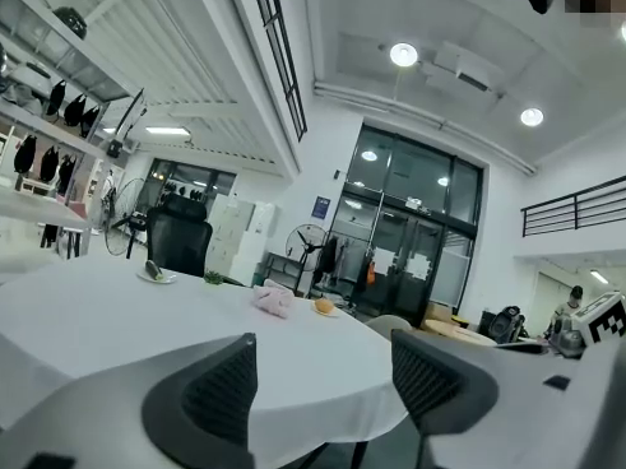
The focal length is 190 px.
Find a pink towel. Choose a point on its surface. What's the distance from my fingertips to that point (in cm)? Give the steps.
Where the fingertips would meet: pixel (337, 330), depth ≈ 11.0 cm
Pink towel: pixel (274, 298), depth ≈ 66.3 cm
Forward = object depth - fingertip depth = 66.3 - 11.0 = 55.3 cm
Right of the fingertips ≈ -18.7 cm
Down from the fingertips ≈ 15.1 cm
Total distance = √(forward² + right² + down²) = √(55.3² + (-18.7)² + 15.1²) = 60.3 cm
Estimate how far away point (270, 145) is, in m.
2.708
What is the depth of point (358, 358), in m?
0.499
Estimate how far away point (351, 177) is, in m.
4.203
